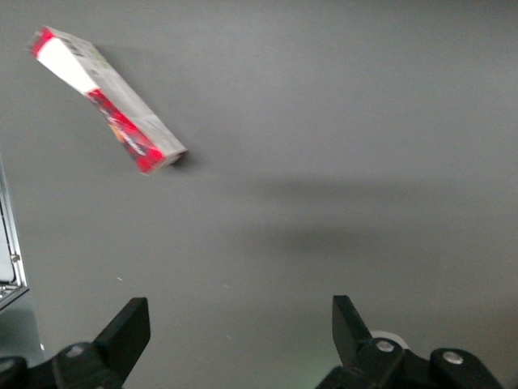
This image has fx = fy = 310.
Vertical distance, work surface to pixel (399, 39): 0.0 inches
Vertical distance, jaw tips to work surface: 14.3 inches
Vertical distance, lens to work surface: 19.9 inches
